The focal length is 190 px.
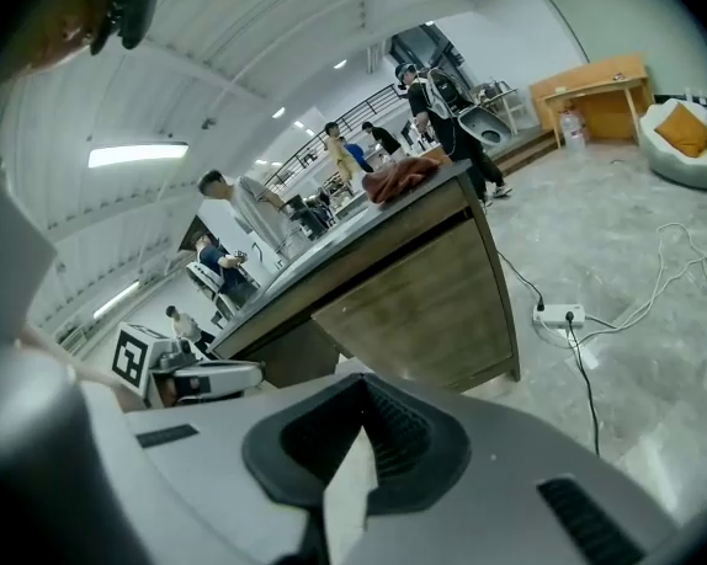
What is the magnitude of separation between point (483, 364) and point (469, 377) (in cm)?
6.4

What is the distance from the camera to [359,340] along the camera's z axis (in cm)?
43.4

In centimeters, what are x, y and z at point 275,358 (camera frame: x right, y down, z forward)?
(-30.4, 29.2, 66.5)

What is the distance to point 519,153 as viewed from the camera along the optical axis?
1742 millimetres

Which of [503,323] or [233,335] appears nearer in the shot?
[503,323]

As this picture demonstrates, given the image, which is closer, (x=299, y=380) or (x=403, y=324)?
(x=403, y=324)

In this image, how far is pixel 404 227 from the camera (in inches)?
11.51

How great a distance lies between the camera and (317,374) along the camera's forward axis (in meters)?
0.804

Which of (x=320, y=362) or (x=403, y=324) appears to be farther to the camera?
(x=320, y=362)

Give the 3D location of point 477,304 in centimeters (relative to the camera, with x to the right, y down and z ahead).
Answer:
(27.1, 4.9, 35.7)

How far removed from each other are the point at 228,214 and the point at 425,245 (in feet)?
12.354

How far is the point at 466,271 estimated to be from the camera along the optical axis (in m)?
0.322

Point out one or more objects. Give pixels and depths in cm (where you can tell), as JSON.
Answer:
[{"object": "power strip", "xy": [556, 318]}, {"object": "red cloth", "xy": [398, 179], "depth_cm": 29.7}]

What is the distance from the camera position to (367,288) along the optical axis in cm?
36.0

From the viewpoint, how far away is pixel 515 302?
0.740 m

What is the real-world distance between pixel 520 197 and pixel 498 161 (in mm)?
1263

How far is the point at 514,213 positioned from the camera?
1208 mm

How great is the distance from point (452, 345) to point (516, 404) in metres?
0.427
